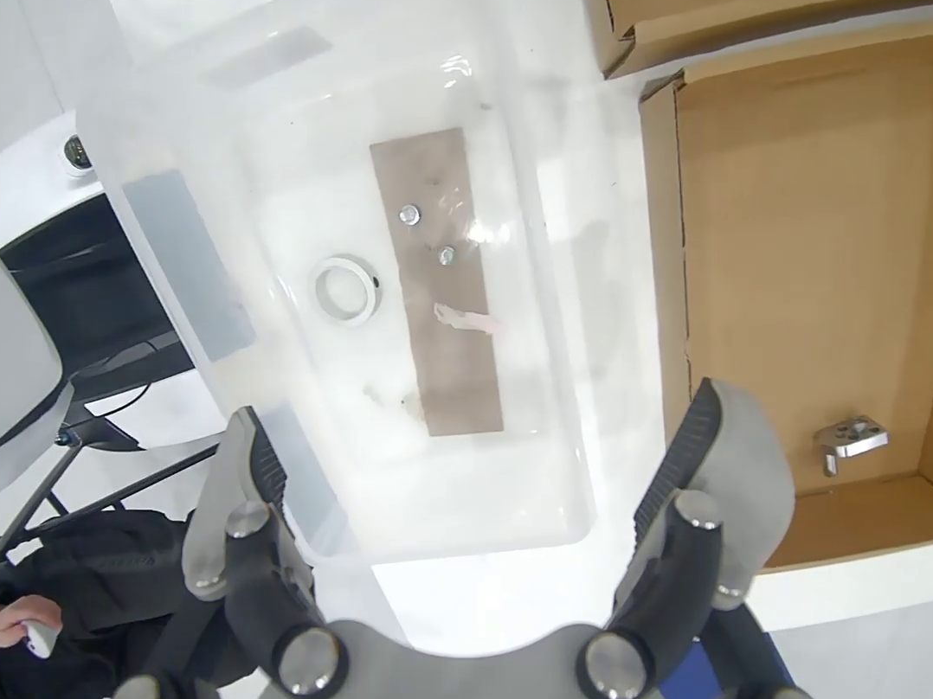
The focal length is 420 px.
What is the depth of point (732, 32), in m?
0.181
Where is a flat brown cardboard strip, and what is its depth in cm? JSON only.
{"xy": [446, 336], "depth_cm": 30.4}
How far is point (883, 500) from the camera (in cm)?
30.7
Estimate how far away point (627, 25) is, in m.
0.180
